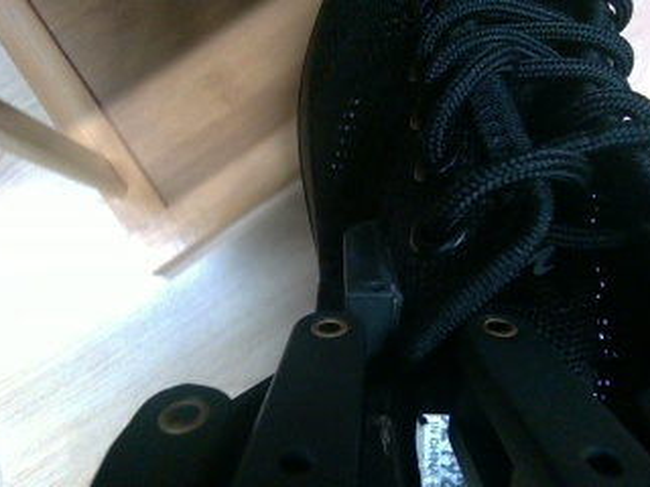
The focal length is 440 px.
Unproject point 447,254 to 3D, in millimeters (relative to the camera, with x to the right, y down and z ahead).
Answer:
(25, 2, 88)

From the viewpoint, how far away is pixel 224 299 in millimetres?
194

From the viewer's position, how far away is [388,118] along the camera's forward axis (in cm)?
12.0

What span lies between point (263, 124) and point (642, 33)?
0.18 metres

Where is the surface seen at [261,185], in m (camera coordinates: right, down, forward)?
(-0.027, -0.025, 0.194)

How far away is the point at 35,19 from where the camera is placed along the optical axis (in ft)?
0.69

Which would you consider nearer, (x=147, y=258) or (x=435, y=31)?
(x=435, y=31)

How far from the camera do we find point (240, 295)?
7.63 inches

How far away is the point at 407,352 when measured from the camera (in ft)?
0.26

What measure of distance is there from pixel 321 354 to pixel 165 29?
0.646ft

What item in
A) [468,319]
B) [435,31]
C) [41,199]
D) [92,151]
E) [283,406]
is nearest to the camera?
[283,406]

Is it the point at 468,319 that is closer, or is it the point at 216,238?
the point at 468,319

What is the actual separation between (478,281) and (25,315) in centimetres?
20.1

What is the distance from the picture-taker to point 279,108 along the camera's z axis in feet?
0.65

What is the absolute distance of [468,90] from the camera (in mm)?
97

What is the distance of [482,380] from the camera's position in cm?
6.5

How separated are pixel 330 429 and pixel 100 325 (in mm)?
174

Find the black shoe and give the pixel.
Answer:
(527, 183)
